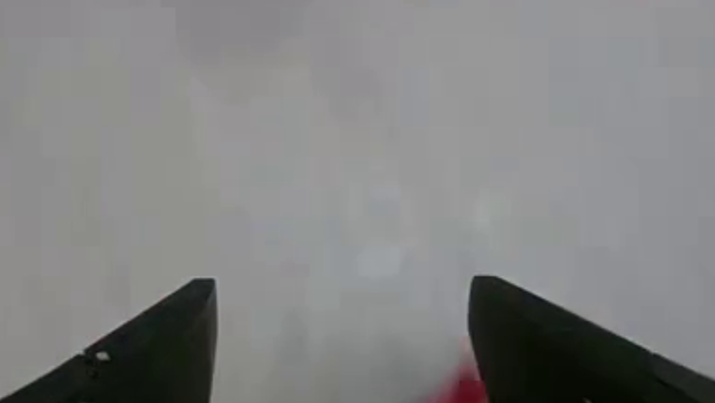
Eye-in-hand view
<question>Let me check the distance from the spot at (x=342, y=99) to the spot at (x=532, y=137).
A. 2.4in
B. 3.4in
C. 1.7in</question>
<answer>A</answer>
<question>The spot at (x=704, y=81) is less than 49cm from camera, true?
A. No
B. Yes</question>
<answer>B</answer>
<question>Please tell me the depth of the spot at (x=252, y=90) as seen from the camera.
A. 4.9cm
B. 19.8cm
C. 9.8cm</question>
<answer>B</answer>
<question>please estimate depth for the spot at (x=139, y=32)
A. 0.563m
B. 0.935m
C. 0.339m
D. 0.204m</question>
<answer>D</answer>
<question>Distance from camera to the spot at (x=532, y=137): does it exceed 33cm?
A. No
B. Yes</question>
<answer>A</answer>
